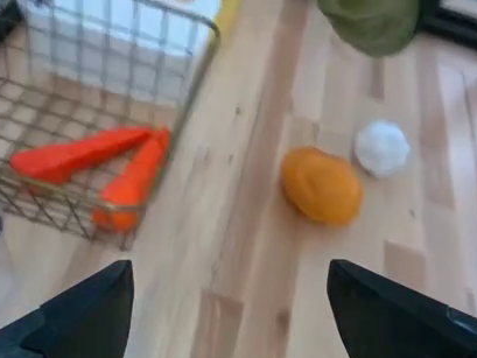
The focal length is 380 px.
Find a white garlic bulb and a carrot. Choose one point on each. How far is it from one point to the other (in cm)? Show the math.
White garlic bulb: pixel (380, 147), depth ~ 43.0 cm
Carrot: pixel (126, 191), depth ~ 34.0 cm
Offset across the image ~ 27.9 cm
Depth offset = 43.0 - 34.0 = 9.0 cm
Straight-line distance = sqrt(offset across the image**2 + depth offset**2) = sqrt(27.9**2 + 9.0**2) = 29.3 cm
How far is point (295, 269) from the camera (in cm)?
36.4
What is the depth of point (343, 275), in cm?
9.6
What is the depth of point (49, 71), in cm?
43.8
